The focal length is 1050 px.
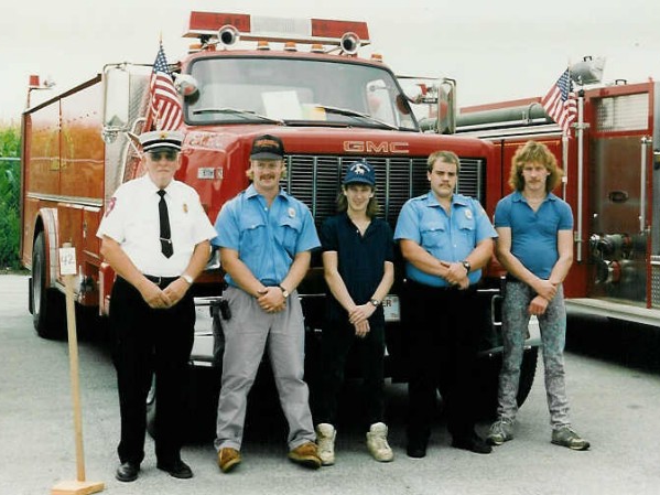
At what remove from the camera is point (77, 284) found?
8.76 metres

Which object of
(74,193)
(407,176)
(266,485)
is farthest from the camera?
(74,193)

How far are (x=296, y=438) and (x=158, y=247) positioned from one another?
1366mm

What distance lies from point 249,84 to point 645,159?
3.61 m

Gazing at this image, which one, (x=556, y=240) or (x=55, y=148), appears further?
(x=55, y=148)

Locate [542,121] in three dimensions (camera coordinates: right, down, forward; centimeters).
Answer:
(219, -130, 1081)

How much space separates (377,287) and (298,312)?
489mm

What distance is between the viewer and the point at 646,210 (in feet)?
29.3

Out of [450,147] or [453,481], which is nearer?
[453,481]

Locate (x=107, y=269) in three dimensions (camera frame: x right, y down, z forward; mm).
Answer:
(-1531, 152, 7191)

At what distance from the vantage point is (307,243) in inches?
236

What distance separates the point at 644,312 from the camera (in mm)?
8967

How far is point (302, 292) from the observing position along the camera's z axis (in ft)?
21.4

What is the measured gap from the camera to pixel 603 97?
9.62 metres

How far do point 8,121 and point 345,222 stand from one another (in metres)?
15.9

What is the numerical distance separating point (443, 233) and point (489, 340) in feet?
2.95

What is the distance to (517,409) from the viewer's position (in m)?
6.84

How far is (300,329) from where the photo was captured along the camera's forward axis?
6038mm

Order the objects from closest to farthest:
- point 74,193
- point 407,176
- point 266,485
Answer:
point 266,485, point 407,176, point 74,193

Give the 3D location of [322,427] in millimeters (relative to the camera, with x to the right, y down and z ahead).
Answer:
(-45, 1041, 6070)

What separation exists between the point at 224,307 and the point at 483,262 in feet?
5.08

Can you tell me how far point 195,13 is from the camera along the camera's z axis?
25.7 feet
